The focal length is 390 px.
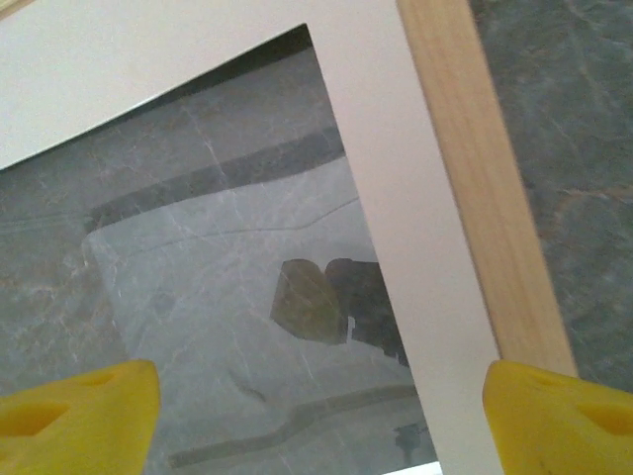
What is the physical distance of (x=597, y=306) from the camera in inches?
4.89

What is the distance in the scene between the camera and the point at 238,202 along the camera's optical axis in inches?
5.82

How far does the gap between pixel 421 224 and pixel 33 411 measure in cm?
10.5

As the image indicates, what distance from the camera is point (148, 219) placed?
157mm

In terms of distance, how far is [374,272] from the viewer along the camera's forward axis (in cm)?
13.9

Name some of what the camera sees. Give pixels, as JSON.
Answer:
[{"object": "glass pane", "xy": [198, 277]}]

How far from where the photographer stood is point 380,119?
0.119 meters

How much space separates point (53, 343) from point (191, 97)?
0.128 metres

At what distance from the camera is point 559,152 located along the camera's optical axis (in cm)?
12.2

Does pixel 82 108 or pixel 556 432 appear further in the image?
pixel 82 108

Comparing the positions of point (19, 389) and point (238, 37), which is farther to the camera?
point (19, 389)

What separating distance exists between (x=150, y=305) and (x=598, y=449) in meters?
0.153

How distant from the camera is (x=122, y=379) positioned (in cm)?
7.9

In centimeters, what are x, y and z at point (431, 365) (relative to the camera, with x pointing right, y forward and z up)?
(3.8, 13.0, -4.4)

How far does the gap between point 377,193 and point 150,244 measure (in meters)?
0.096

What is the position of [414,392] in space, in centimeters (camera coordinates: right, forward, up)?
(3.4, 14.0, -5.7)

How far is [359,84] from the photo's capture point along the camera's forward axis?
118 millimetres

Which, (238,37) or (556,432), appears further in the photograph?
(238,37)
